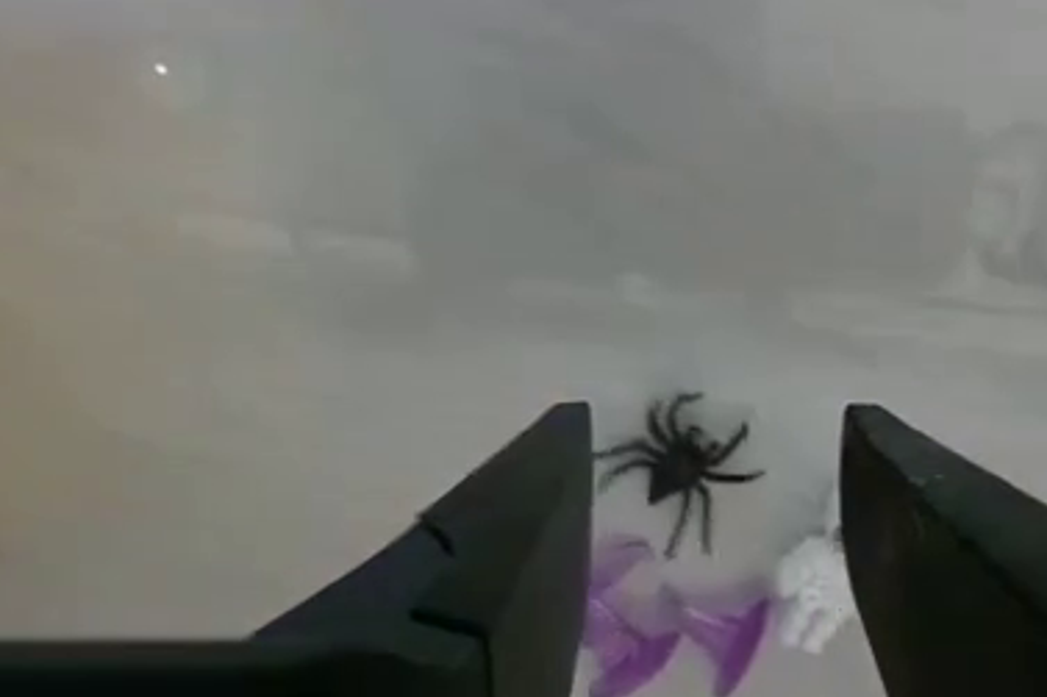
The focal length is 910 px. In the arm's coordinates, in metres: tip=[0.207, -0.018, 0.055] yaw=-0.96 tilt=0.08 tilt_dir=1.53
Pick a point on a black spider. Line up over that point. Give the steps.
Black spider: at (670, 451)
Where the gripper would land: (727, 300)
Gap right in the image ≈ -0.011 m
Gap up in the image ≈ -0.031 m
Image right, in the arm's axes = (cos(yaw), sin(yaw)) = (cos(-0.96), sin(-0.96)) = (0.574, -0.819)
Image up, in the arm's axes = (-sin(yaw), cos(yaw)) = (0.819, 0.574)
Move = gap right × image right + gap up × image up = -0.011 × (0.574, -0.819) + (-0.031) × (0.819, 0.574) = (-0.032, -0.009) m
Goal = tip + move = (0.207, -0.018) + (-0.032, -0.009) = (0.175, -0.027) m
Length of the move = √((-0.032)² + (-0.009)²) = 0.033 m
Already lined up (within 0.02 m)? 0.033 ≥ 0.02, so no
